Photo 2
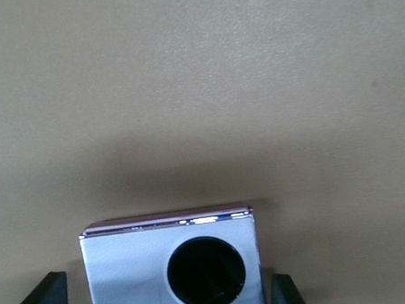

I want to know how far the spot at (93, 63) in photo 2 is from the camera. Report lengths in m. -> 0.147 meters.
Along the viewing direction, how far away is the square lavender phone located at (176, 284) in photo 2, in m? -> 0.141 meters.
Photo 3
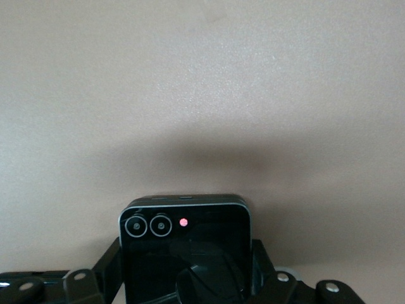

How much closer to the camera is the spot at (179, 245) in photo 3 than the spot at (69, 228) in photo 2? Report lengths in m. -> 0.021 meters.
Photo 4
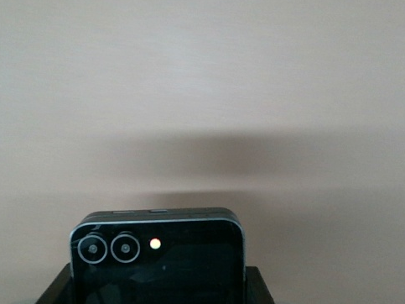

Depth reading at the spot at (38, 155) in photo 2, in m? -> 0.153 meters.
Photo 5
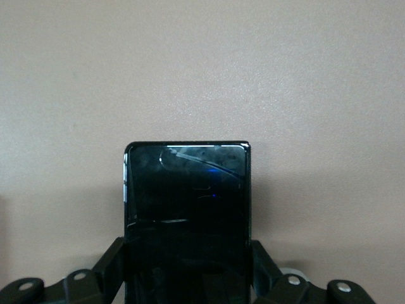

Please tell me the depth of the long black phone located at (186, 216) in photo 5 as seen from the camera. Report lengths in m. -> 0.132 meters.
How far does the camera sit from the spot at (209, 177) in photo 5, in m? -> 0.132 meters.
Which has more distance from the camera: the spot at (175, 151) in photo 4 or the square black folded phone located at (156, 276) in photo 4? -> The spot at (175, 151) in photo 4.
